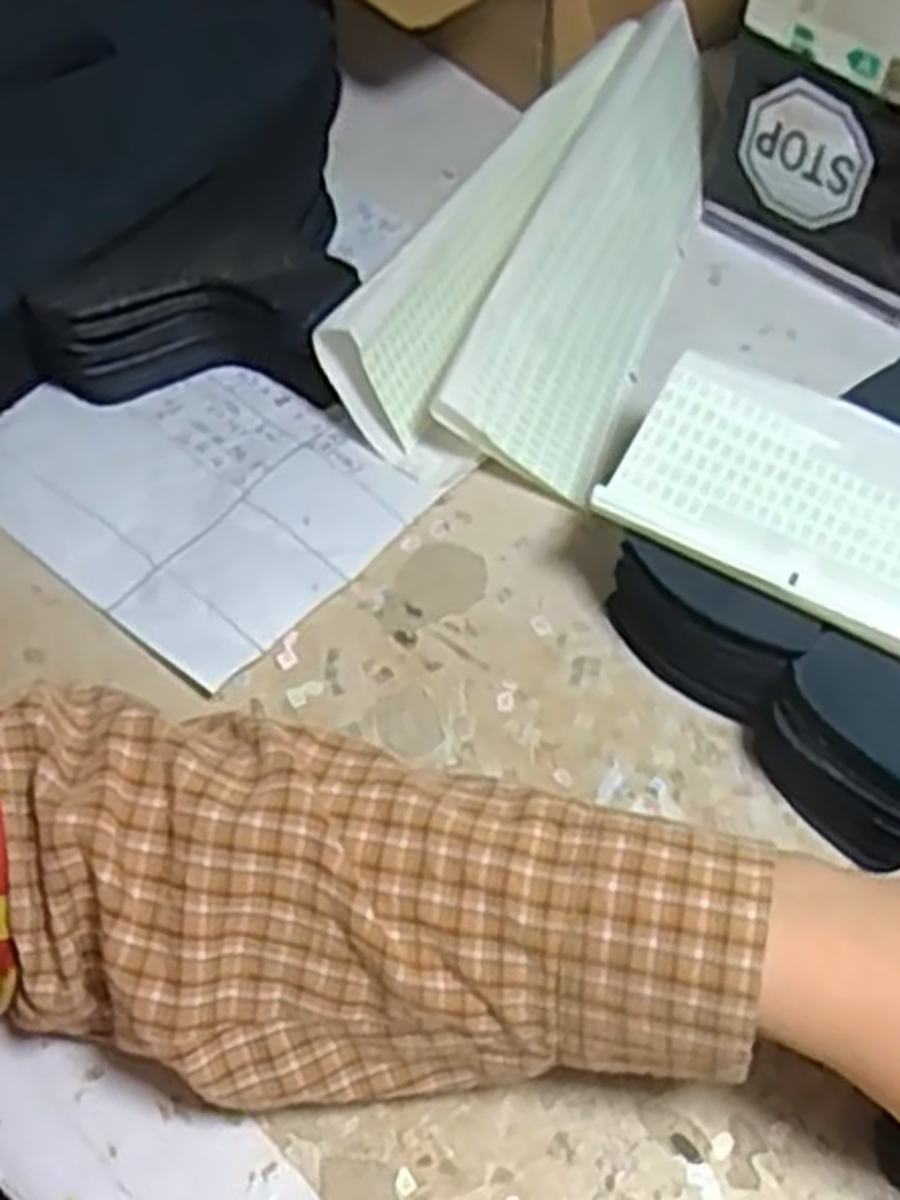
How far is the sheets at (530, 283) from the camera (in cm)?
45.9
